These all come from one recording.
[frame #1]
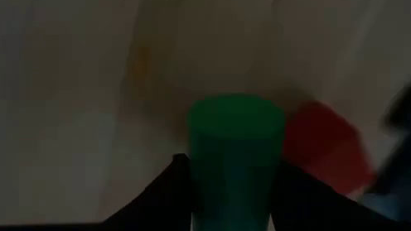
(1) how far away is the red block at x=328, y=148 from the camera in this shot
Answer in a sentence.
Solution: Seen from the camera, the red block at x=328, y=148 lies at a depth of 10.6 cm.
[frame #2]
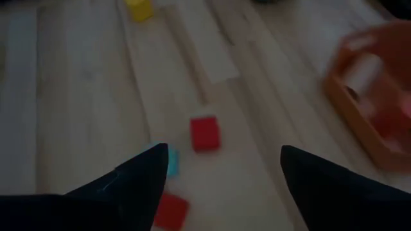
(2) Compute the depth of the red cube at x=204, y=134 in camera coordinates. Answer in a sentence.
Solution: In this image, the depth of the red cube at x=204, y=134 is roughly 21.8 cm.
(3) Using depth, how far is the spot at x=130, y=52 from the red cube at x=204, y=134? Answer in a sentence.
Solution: The spot at x=130, y=52 and the red cube at x=204, y=134 are 18.5 cm apart.
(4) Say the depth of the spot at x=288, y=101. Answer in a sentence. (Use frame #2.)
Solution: The spot at x=288, y=101 has a depth from the camera of 26.2 cm.
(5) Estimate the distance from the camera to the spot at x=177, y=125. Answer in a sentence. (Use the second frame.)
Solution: The spot at x=177, y=125 appears at a camera distance of 25.7 cm.
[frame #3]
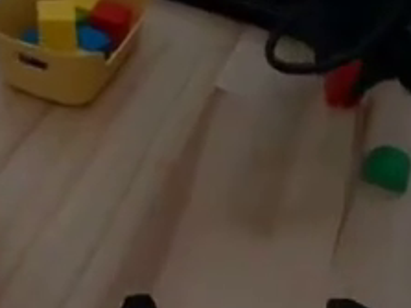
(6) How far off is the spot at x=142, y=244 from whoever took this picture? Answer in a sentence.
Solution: Looking through the camera, the spot at x=142, y=244 is about 42.0 cm away.
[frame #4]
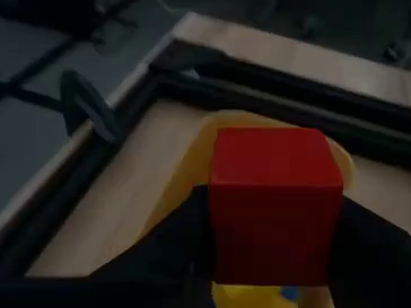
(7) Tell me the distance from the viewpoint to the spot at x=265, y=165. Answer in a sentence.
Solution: The z-distance from the camera to the spot at x=265, y=165 is 8.7 cm.
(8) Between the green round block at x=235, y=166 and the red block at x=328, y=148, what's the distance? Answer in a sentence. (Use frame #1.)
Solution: Measured in 3D, the distance from the green round block at x=235, y=166 to the red block at x=328, y=148 is 5.0 cm.
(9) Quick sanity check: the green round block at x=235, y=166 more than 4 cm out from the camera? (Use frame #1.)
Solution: Yes.
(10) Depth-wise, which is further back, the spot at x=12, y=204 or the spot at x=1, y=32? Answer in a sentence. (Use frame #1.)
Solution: Given the spot at x=12, y=204 and the spot at x=1, y=32, the farther one from the lens is the spot at x=12, y=204.
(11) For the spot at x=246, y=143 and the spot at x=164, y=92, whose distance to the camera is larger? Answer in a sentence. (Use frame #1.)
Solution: Comparing how far the spot at x=246, y=143 and the spot at x=164, y=92 are from the camera, the farther is the spot at x=164, y=92.
